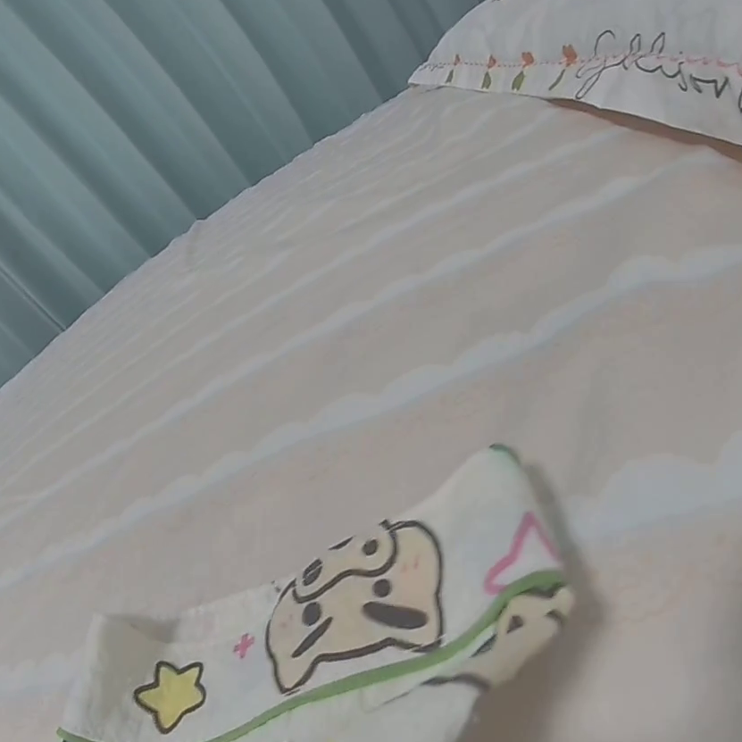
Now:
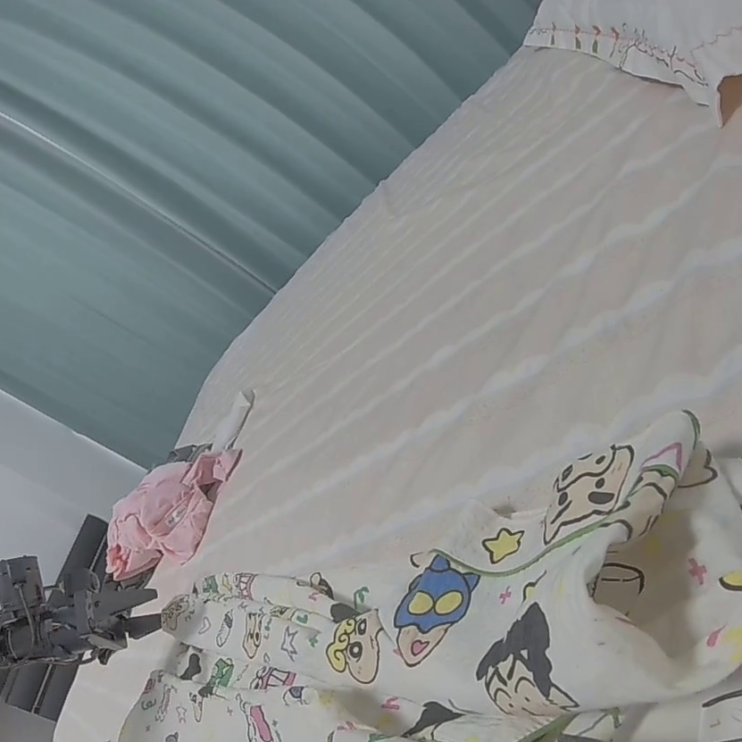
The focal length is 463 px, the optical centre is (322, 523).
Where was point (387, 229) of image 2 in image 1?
[174, 287]
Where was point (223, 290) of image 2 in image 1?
[12, 328]
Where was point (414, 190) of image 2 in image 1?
[223, 239]
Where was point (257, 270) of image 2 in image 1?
[56, 312]
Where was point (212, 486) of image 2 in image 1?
out of view
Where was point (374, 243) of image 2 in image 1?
[153, 304]
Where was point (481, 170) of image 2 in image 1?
[309, 223]
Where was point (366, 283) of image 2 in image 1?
[114, 369]
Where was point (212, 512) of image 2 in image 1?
out of view
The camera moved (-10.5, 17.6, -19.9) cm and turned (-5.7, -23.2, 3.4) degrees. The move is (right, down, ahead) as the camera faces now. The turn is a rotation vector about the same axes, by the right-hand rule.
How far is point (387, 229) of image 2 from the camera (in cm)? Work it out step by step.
Match in image 1: (174, 287)
Lens distortion: too large to triangulate
Estimated depth ~ 73.7 cm
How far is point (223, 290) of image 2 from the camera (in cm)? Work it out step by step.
Match in image 1: (12, 328)
Lens distortion: too large to triangulate
Estimated depth ~ 172.5 cm
